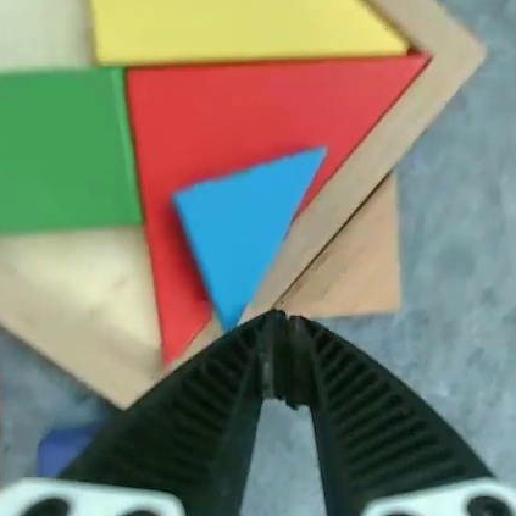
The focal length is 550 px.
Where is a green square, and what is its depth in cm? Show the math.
Location: (45, 134)
Endpoints: (40, 71), (51, 229)
Size in the image = √((51 − 40)² + (229 − 71)²) = 158 px
True size ≈ 3.3 cm
Depth = focal length × true size / size in the image = 550 × 3.3 / 158 = 11.5 cm
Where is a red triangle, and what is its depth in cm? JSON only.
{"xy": [205, 120], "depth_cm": 12.2}
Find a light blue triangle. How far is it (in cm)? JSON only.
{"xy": [238, 216], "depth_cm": 12.2}
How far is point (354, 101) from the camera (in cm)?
12.6
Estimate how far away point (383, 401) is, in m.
0.094
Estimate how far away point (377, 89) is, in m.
0.126
